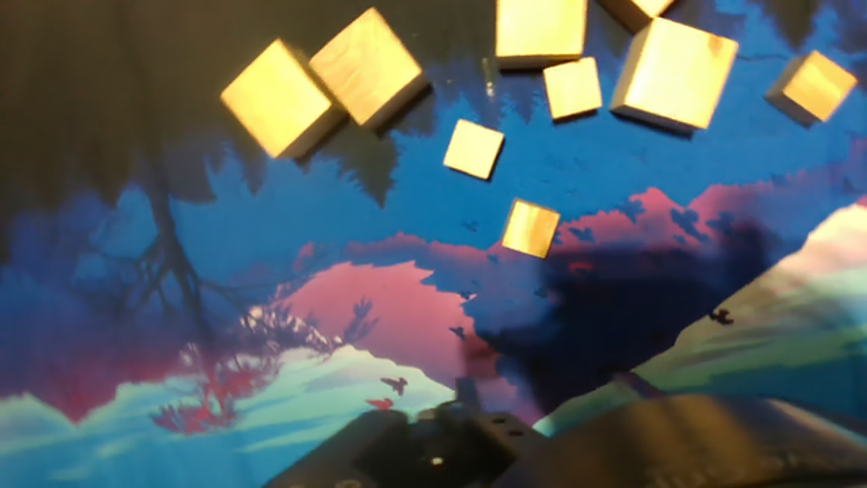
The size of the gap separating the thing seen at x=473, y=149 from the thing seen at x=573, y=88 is 3 centimetres.
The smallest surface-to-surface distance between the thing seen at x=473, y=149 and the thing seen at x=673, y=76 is 7 centimetres.
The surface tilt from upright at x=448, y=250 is 90 degrees.
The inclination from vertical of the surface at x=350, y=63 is 89 degrees.
